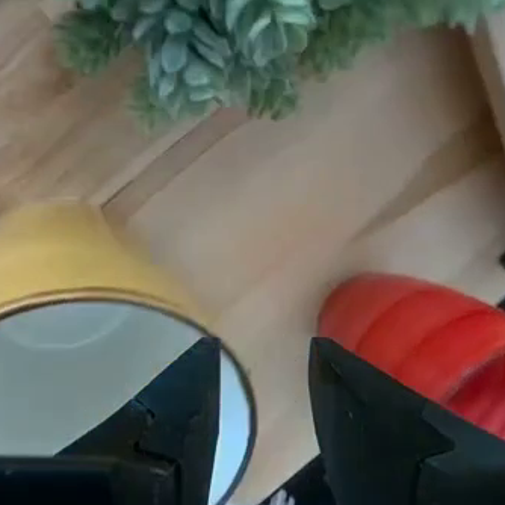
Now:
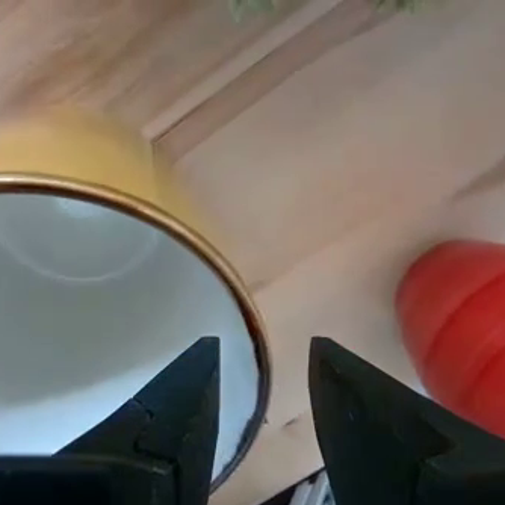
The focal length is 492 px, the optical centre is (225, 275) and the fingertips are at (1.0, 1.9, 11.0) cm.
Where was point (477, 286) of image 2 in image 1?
[379, 312]
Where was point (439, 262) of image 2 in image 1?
[349, 294]
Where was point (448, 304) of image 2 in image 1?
[359, 328]
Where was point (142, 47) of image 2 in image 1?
[72, 142]
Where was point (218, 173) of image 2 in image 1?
[154, 234]
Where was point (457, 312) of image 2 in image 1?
[366, 334]
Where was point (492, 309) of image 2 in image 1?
[391, 329]
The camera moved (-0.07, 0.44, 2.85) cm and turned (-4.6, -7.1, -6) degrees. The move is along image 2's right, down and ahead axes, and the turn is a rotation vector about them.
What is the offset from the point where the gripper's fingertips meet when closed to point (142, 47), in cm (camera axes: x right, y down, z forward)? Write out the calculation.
Match in image 1: (72, 142)
Lens distortion: small
With the camera's turn undone = (72, 142) rotated by (4.6, 7.1, 6) degrees = (150, 91)
Parallax in y = 91 − 47 = 44 px
Pixels from centre = 91 − 275 = -184 px
Depth = (focal length × move down − pixels from centre × move ahead) ÷ parallax = (492 × 0.44 − (-184) × 2.85) ÷ 44 = (216.48 − (-524.4)) ÷ 44 = 740.88 ÷ 44 = 16.8 cm
Right of the camera = (x − centre x) × depth ÷ focal length = (142 − 225) × 16.8 ÷ 492 = -2.8 cm
Down from the camera = (y − centre y) × depth ÷ focal length = (47 − 275) × 16.8 ÷ 492 = -7.8 cm
From the fingertips = (right, down, depth) − fingertips = (-2.8, -7.8, 16.8) − (1.0, 1.9, 11.0) = (-3.8, -9.7, 5.8) cm
If I closed now, would that point be between the fingertips? no
